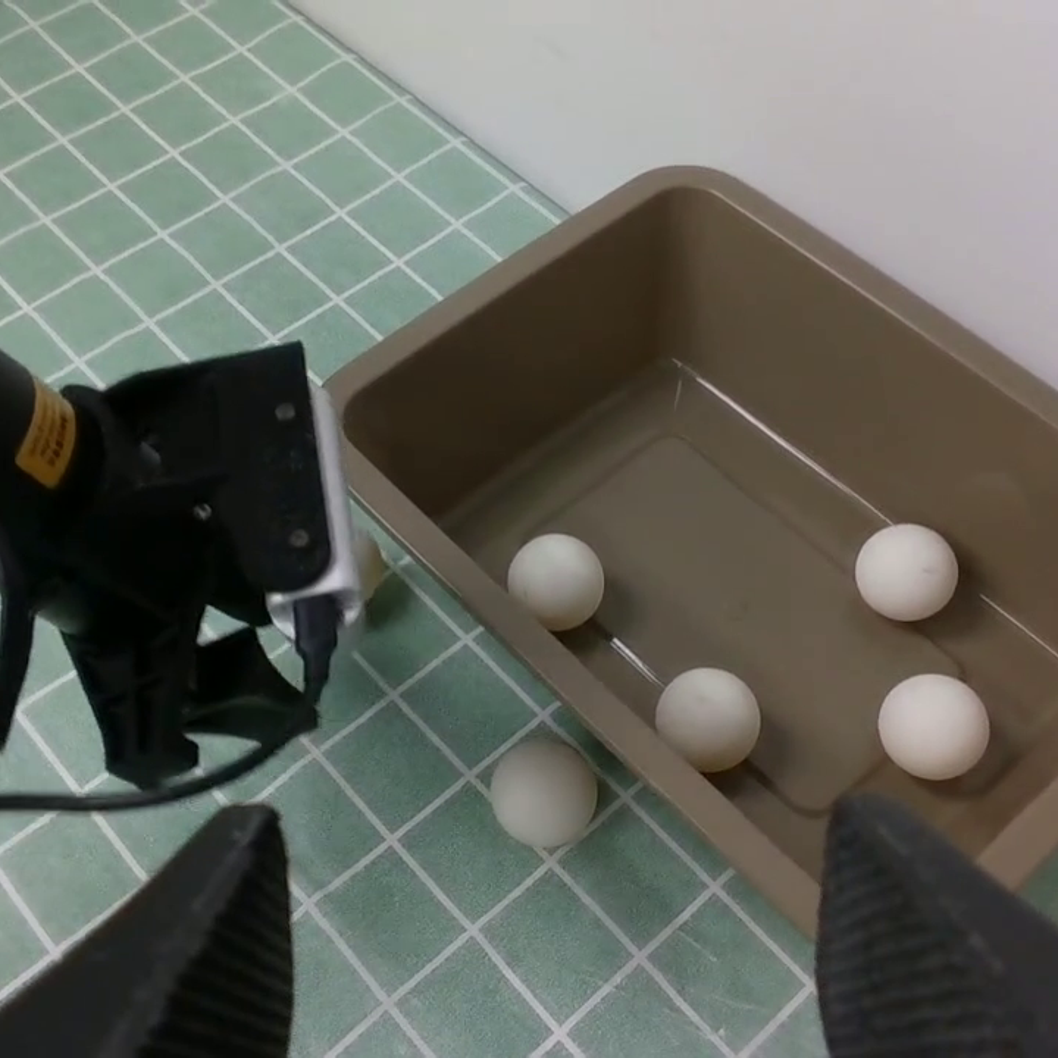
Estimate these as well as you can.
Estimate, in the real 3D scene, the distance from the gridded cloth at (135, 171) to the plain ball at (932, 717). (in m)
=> 0.496 m.
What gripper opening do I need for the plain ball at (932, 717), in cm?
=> 4.0 cm.
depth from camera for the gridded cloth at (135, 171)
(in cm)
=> 71.5 cm.
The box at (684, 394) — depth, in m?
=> 0.628 m.
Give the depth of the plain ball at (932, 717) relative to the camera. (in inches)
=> 19.6 in.
